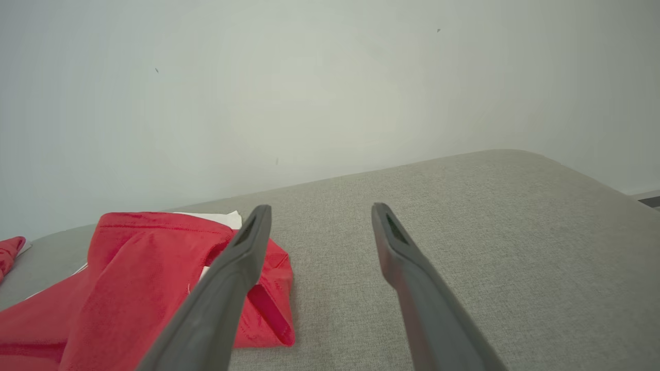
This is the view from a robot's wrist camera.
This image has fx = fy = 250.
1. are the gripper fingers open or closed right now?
Open
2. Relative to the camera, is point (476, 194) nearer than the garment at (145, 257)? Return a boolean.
false
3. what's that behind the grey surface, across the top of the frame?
It's a plain, pale wall with a few small dark marks.
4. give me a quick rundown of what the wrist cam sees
Two gripper fingers reach in from the bottom over a grey, fabric-textured surface. Bunched red cloth with some white showing lies on the left, and a smaller bit of red is at the far left edge. A plain pale wall fills the background.
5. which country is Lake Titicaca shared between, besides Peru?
Bolivia
